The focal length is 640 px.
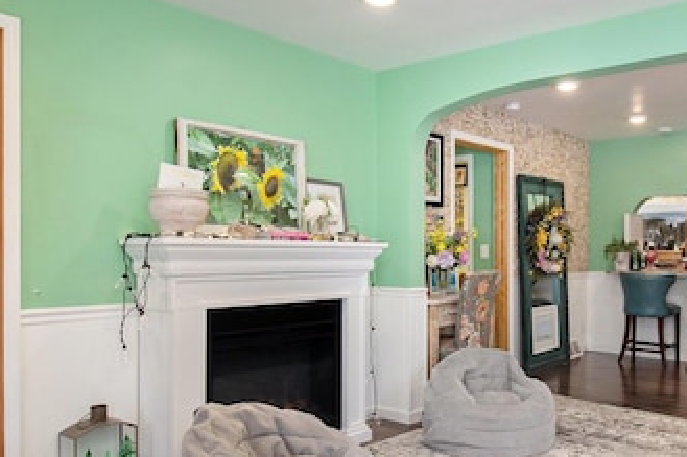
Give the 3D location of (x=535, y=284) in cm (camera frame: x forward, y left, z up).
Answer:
(629, -196, -57)

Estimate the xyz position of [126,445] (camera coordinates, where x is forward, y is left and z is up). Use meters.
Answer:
(3.27, 1.01, -1.05)

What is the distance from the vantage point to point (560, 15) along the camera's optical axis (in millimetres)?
3317

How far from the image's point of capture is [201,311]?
10.8ft

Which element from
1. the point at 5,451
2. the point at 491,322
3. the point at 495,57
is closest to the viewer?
the point at 5,451

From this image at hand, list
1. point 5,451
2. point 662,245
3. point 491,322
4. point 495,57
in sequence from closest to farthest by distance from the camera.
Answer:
point 5,451, point 495,57, point 491,322, point 662,245

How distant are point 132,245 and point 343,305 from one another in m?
1.24

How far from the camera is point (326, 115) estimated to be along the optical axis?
4.26m

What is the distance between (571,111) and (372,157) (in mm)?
2266

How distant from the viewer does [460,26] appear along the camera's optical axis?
3574mm

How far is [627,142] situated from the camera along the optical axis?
22.4ft

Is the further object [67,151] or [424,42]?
[424,42]

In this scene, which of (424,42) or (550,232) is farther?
(550,232)

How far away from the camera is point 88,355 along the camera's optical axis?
3.25m

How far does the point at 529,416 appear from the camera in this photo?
340 centimetres

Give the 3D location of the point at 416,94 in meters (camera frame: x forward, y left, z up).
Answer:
(4.28, -0.50, 0.87)

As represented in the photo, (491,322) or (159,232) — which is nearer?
(159,232)

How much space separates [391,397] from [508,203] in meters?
2.48

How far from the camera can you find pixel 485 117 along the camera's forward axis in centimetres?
577

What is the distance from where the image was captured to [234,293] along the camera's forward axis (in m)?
3.43

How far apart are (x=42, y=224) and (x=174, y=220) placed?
21.0 inches

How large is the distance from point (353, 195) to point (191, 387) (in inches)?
67.8

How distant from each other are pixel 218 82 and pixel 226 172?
489mm
